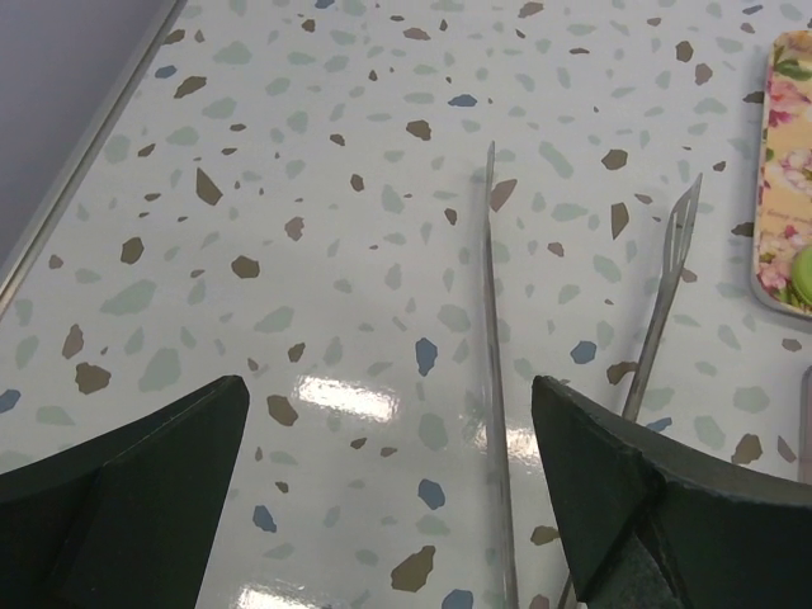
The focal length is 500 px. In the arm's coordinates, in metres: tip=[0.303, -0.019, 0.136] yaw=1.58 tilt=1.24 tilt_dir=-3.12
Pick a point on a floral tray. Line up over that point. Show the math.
Floral tray: pixel (782, 234)
Where the gripper would land: (406, 444)
Offset right in the picture ~ 0.227 m
Offset up in the picture ~ 0.120 m
Picture right, in the arm's axes = (cos(yaw), sin(yaw)) = (cos(1.58), sin(1.58)) = (-0.009, 1.000)
Picture up, in the arm's axes = (-sin(yaw), cos(yaw)) = (-1.000, -0.009)
Move = offset right * picture right + offset up * picture up = 0.227 * (-0.009, 1.000) + 0.120 * (-1.000, -0.009) = (-0.122, 0.226) m
Target = tip + move = (0.303, -0.019) + (-0.122, 0.226) = (0.181, 0.207) m
Distance to move = sqrt((-0.122)**2 + 0.226**2) = 0.257 m
Already lined up (within 0.02 m)? 0.257 >= 0.02, so no
